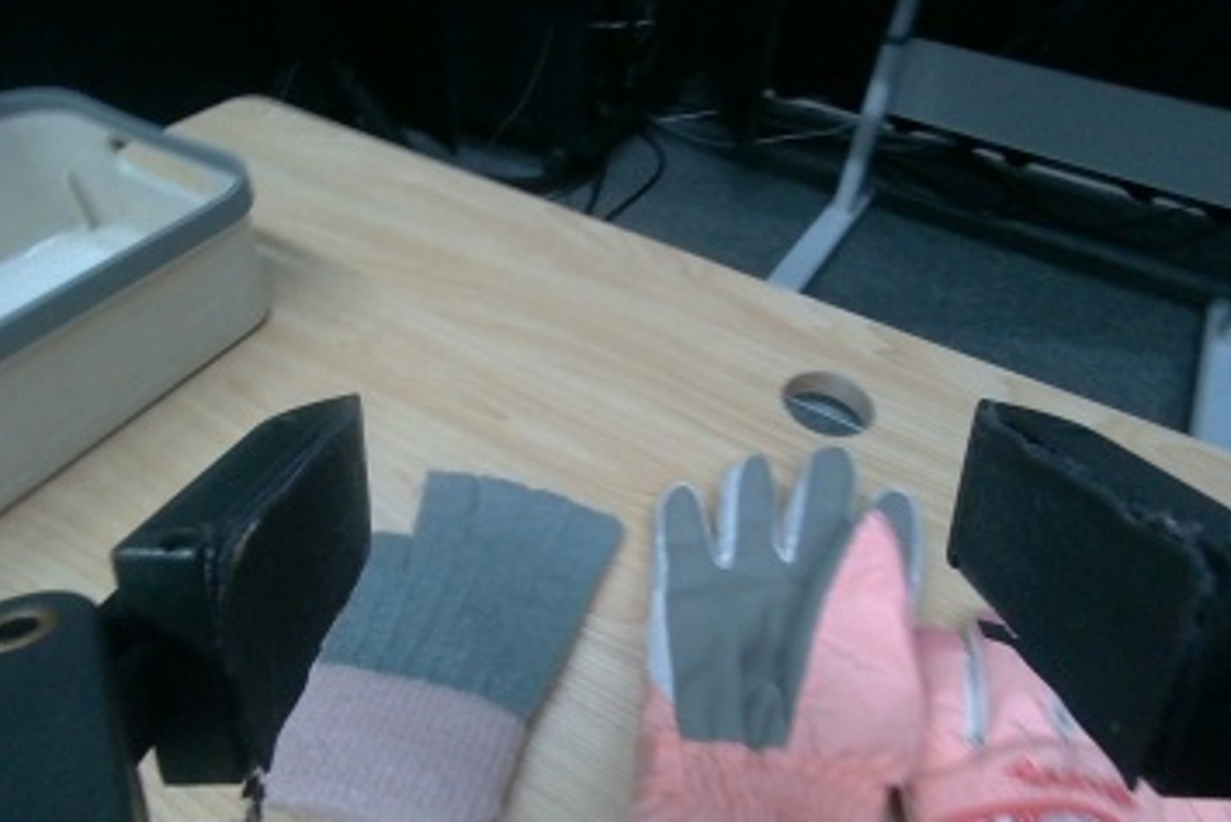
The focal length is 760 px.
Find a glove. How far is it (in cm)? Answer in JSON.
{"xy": [781, 709], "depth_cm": 25.1}
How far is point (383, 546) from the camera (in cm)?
32.9
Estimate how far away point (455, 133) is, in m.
1.602
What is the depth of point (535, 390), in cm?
41.0
